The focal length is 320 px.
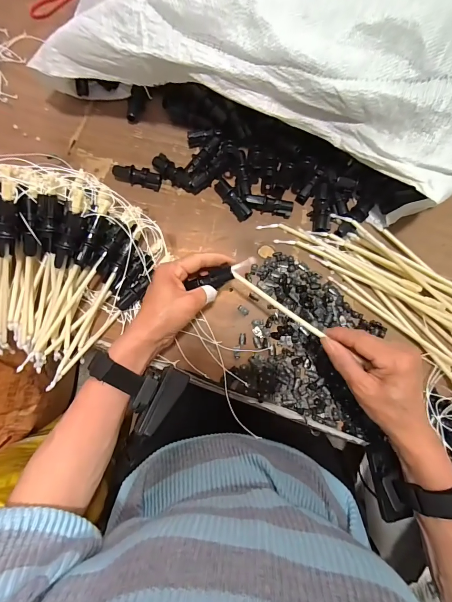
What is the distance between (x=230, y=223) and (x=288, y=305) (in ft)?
0.464

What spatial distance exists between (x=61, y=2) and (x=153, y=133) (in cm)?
26.0

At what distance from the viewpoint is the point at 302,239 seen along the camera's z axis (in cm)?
44.0

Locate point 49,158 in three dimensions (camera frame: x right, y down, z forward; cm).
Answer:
(-25.6, -20.7, 46.5)

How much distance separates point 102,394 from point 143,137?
1.215 feet

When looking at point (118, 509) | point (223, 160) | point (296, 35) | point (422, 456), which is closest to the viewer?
point (422, 456)

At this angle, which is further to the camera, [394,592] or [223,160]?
[223,160]

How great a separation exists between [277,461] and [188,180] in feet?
1.251

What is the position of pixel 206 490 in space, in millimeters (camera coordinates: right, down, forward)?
(-21, 207, 348)

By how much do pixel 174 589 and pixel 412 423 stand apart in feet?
0.754

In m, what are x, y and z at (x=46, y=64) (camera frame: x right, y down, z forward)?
(-0.214, -0.282, 0.382)

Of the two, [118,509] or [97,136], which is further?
[97,136]

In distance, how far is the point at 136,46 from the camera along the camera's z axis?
13.44 inches

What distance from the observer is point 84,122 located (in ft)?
1.557

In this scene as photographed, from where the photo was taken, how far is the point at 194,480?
363 mm

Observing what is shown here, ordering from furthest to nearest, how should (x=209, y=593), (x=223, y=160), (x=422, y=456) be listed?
(x=223, y=160) > (x=422, y=456) > (x=209, y=593)

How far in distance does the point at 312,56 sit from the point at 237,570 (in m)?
0.445

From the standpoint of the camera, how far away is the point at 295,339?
1.352ft

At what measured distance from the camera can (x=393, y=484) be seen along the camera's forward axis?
0.321 m

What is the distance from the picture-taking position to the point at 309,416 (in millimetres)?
394

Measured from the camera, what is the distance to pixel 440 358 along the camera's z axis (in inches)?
15.50

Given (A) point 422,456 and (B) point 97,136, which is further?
(B) point 97,136

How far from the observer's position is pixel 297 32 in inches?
12.68
